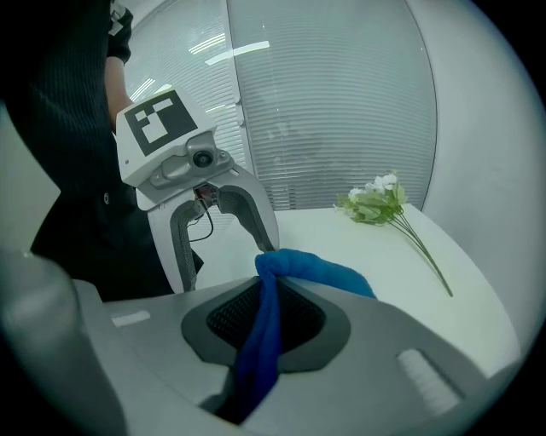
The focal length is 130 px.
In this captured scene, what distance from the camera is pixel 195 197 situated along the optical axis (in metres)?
0.115

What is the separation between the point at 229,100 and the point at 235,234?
25.18 inches

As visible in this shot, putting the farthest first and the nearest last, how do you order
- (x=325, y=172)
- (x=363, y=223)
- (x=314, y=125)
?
(x=325, y=172), (x=314, y=125), (x=363, y=223)

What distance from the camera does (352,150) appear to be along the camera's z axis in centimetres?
51.9

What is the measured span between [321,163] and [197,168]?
0.603 meters

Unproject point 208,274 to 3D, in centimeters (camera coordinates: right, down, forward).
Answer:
(-12.2, 11.8, 22.1)

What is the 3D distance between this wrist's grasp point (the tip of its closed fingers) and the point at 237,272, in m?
0.137

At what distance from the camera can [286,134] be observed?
0.541 meters

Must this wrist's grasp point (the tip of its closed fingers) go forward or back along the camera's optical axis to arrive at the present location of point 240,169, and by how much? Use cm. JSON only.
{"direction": "forward", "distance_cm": 2.3}

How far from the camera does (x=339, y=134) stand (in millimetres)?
496

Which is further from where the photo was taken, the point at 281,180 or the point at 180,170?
the point at 281,180

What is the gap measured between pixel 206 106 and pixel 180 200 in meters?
0.730

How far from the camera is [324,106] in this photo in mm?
448

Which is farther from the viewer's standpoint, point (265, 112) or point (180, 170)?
point (265, 112)

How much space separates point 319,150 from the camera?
1.804 feet

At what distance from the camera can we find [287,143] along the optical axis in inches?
22.04

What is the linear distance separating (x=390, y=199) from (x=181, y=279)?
1.214 ft

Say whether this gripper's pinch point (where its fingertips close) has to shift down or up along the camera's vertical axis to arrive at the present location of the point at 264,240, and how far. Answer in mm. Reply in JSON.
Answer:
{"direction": "up", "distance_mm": 27}

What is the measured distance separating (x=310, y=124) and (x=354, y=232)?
0.506 metres

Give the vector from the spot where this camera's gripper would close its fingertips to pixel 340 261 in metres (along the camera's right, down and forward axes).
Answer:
(0.127, 0.029, 0.094)

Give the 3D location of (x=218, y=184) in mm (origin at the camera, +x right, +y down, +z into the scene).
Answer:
(-51, -29, 119)

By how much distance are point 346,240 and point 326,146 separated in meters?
0.485

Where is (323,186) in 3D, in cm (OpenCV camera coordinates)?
(26.9, -14.1, 63.3)

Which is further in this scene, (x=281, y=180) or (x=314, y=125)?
(x=281, y=180)

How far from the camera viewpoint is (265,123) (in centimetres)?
52.8

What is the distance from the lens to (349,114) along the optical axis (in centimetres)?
44.3

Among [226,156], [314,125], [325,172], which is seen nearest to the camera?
[226,156]
